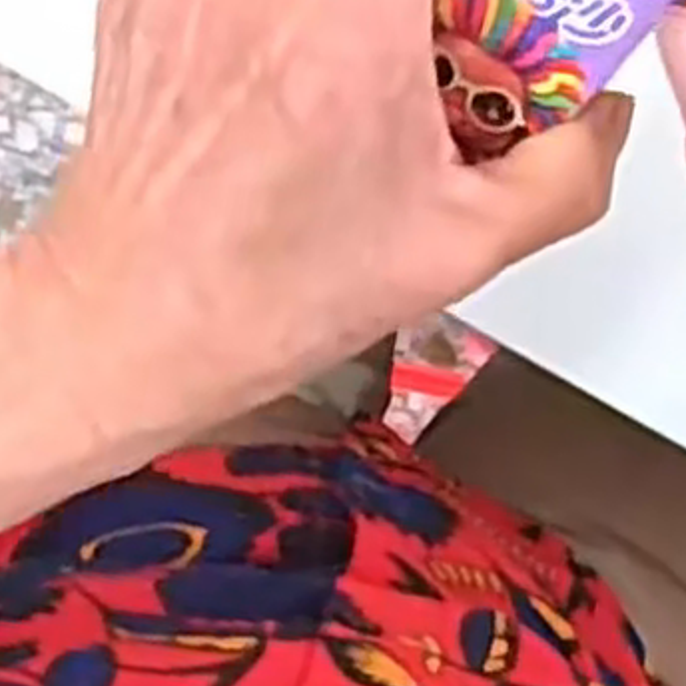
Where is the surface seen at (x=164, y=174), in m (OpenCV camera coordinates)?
(-0.032, -0.030, 0.255)

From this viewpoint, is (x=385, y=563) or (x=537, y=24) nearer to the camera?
(x=537, y=24)

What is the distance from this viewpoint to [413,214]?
0.260m

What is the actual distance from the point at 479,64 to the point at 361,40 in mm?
36

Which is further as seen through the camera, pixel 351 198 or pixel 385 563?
pixel 385 563

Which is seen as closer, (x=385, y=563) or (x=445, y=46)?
(x=445, y=46)

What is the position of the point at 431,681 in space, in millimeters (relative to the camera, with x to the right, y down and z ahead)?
(22, 84, 345)

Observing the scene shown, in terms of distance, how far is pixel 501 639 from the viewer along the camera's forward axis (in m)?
0.371

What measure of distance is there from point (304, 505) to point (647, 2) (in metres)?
0.235

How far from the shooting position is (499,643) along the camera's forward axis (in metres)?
0.369

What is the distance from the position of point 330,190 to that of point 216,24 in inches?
1.35

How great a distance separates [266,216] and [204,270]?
0.049ft

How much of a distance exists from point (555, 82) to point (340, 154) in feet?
0.153

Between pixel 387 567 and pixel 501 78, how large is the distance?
0.183 metres

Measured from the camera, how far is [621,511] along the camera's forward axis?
53.3 cm

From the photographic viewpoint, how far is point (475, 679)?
1.155 feet

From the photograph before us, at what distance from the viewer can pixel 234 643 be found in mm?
324

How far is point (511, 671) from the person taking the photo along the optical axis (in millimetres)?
361

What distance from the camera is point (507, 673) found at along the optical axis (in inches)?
14.18

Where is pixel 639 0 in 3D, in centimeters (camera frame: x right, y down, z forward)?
(5.3, -6.1, 24.7)

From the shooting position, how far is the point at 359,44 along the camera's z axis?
23.9cm
